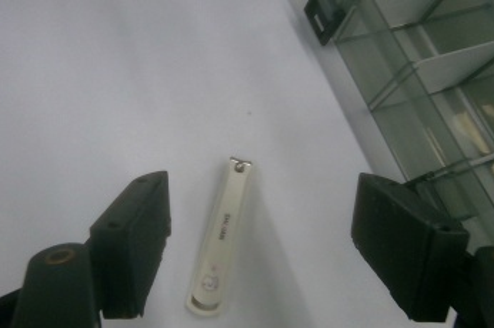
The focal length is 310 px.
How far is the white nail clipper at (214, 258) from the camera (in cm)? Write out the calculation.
True size ≈ 7.0 cm
Edge pixels: (202, 314), (236, 161)
Apparent size = √((236 − 202)² + (314 − 161)²) = 157 px
Depth = focal length × true size / apparent size = 310 × 7.0 / 157 = 13.8 cm
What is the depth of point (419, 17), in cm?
19.1
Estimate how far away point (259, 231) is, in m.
0.148
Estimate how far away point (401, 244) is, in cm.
7.1
